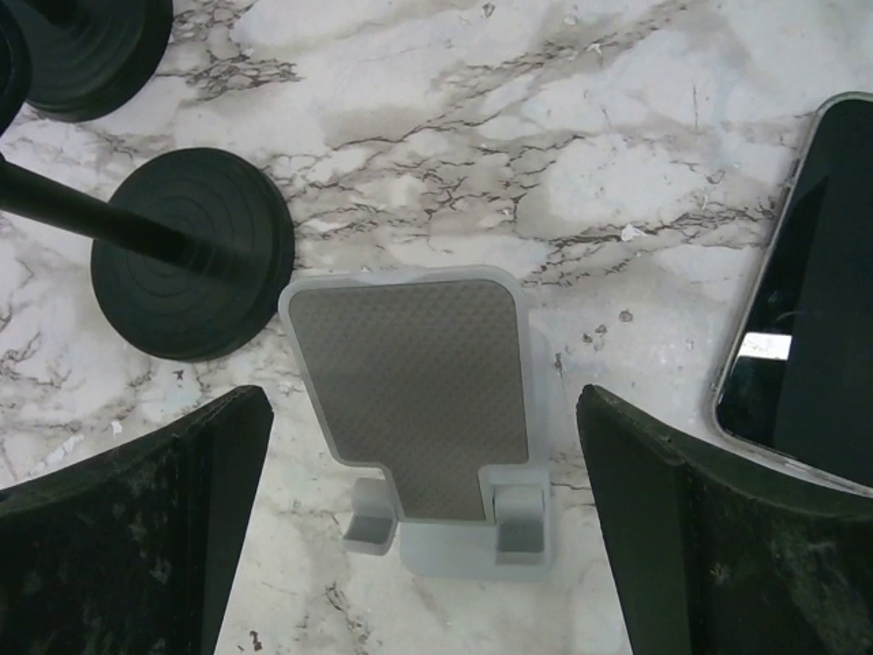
How far laterally do the gripper fingers have to travel to be aligned with the marble at pixel (x=598, y=149)? Roughly is fine. Reply in plain English. Best guess: 8 cm right.
how far do the fingers have to go forward to get to the marble at pixel (x=598, y=149)
Roughly is fine. Reply in plain English. Roughly 14 cm ahead of the tips.
In a straight line, how far is the black phone at pixel (x=795, y=385) from the fingertips? Roughly is fine. Reply in plain English. roughly 16 cm
